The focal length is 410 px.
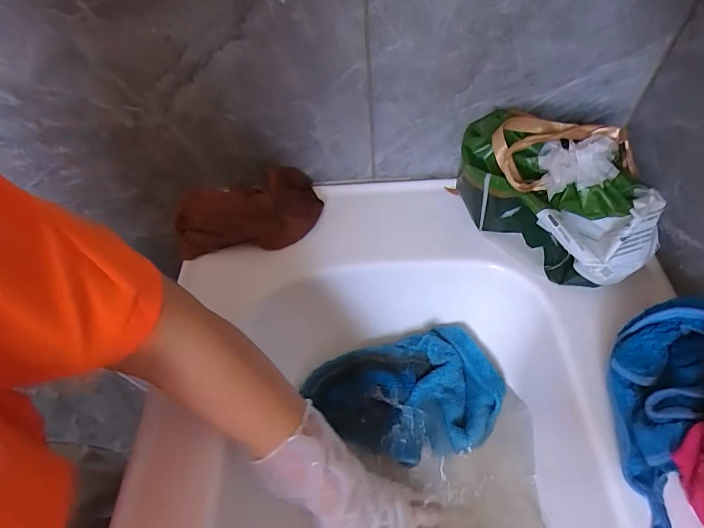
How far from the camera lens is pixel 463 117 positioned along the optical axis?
0.415 metres

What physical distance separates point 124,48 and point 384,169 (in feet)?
0.878

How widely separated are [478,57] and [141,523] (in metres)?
0.468

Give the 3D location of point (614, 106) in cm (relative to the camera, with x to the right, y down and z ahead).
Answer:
(26.8, -16.1, 39.7)

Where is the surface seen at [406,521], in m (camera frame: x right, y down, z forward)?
(0.052, 0.240, 0.380)

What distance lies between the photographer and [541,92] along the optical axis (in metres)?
0.390

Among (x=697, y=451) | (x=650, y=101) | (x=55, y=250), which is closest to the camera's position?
(x=55, y=250)

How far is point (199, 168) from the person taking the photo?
0.470 metres

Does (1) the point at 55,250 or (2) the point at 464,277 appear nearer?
(1) the point at 55,250

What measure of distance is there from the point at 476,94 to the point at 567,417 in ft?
1.099

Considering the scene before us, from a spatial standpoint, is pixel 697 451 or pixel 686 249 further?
pixel 686 249

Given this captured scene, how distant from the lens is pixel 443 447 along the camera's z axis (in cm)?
41.6

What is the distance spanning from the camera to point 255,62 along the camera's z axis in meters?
0.365

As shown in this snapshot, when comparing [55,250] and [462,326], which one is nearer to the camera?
[55,250]

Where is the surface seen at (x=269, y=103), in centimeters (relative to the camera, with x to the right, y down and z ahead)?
(-7.9, -15.6, 40.2)

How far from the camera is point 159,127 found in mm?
427

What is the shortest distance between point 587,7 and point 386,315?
339mm

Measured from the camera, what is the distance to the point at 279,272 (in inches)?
16.99

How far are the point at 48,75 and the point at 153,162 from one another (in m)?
0.113

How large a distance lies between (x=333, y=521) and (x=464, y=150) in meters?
0.356

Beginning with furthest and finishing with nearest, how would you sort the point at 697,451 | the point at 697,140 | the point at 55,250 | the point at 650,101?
the point at 650,101 → the point at 697,140 → the point at 697,451 → the point at 55,250

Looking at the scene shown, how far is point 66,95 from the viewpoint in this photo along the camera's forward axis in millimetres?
394

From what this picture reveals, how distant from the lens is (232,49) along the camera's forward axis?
358mm
